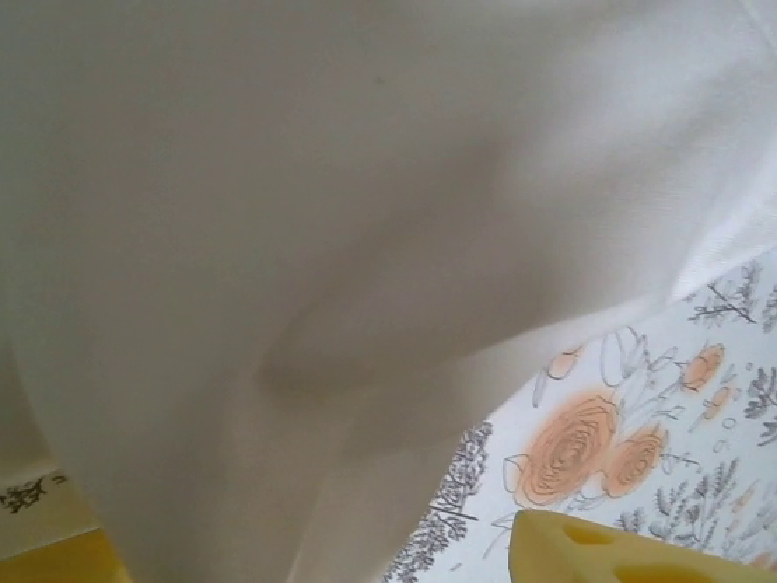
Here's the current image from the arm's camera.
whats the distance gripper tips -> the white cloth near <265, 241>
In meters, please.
Approximately 0.052 m.
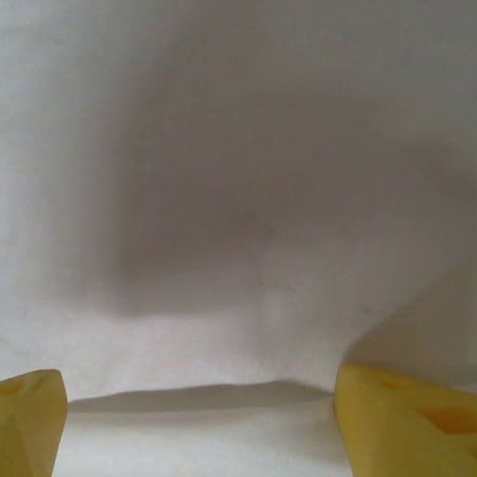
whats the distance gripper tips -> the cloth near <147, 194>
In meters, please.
Approximately 0.049 m.
